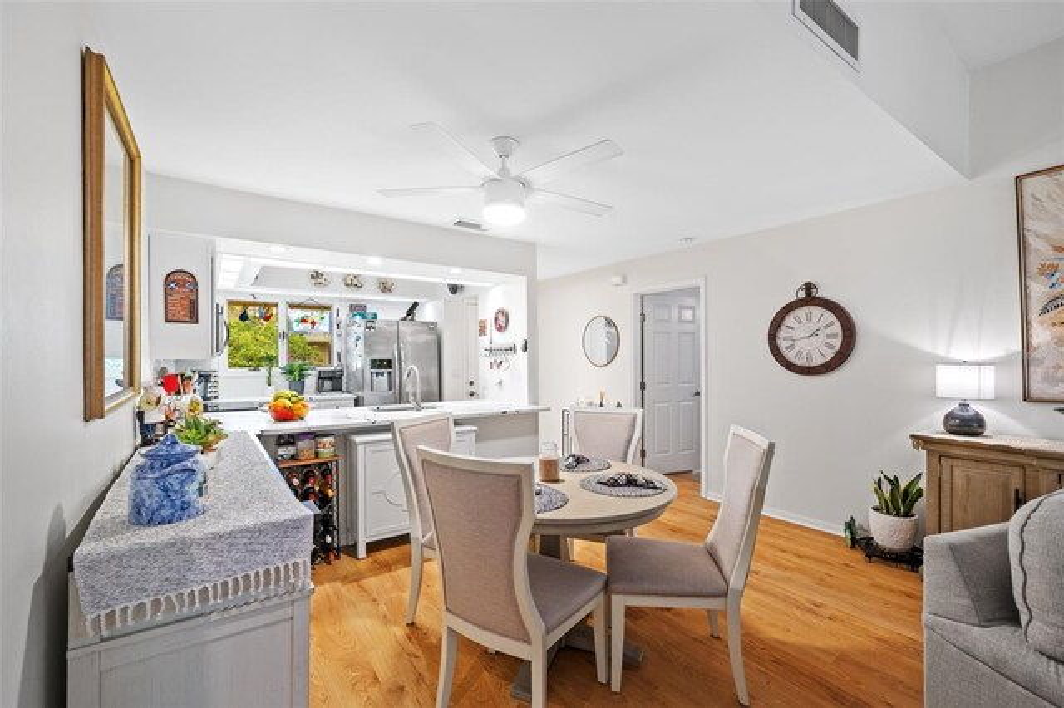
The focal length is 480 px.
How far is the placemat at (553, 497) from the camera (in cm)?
196.7
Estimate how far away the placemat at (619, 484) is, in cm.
210.7
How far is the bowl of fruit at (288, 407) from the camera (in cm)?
326.2
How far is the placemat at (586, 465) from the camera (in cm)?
255.7
